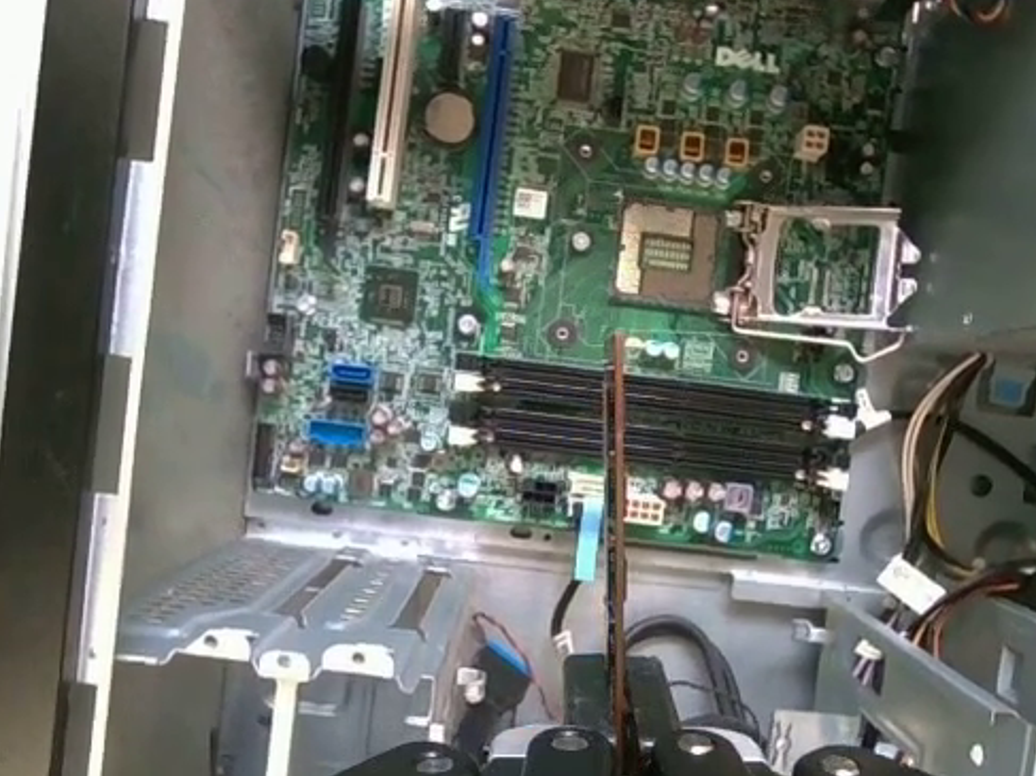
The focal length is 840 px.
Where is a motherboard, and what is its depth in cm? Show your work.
Pixel: (537, 143)
Edges: (286, 191), (877, 278)
Apparent size = √((877 - 286)² + (278 - 191)²) = 597 px
Physical size ≈ 24.3 cm
Distance = focal length · physical size / apparent size = 840 · 24.3 / 597 = 34.2 cm
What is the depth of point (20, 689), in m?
0.19
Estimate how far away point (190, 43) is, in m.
0.25
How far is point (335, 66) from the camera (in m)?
0.34
